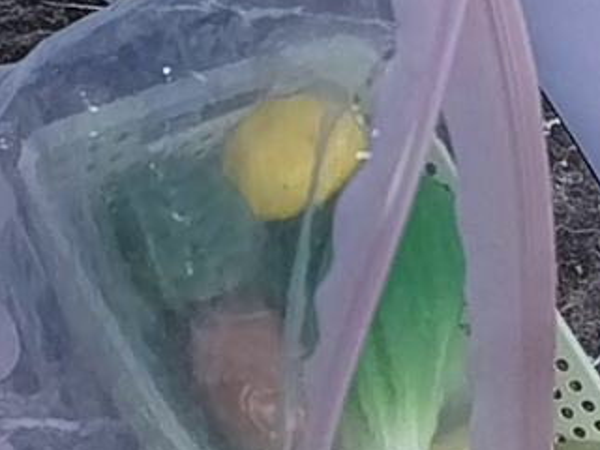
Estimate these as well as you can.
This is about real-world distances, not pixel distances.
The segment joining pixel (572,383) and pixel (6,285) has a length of 300mm.
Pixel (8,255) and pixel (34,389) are 63mm apart.
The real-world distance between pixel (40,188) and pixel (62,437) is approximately 118mm.
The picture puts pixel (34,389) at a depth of 266mm.
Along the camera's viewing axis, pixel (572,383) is 334mm out.
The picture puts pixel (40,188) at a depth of 292mm.
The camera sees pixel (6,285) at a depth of 276mm.
